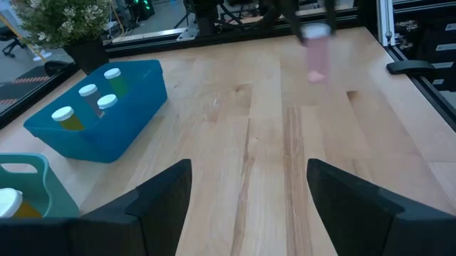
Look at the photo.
In the gripper's frame, the pink translucent bottle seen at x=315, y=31 sits relative to its pointing line, up or down, at 2.8 inches up.
The side-to-side move that centers the gripper on the blue bin seen at x=97, y=144 is 6.9 inches left.
The white cap seen at x=107, y=102 lies to the gripper's left.
In the gripper's forward direction, the gap from the tips to the pink translucent bottle measures 6.5 inches.
To center on the pink translucent bottle, the arm must translate right.
The remaining forward travel before the fingers are even with the blue bin seen at x=97, y=144 is 6.5 inches.
The fingertips would draw level with the white cap seen at x=107, y=102 after a forward move of 8.4 inches.
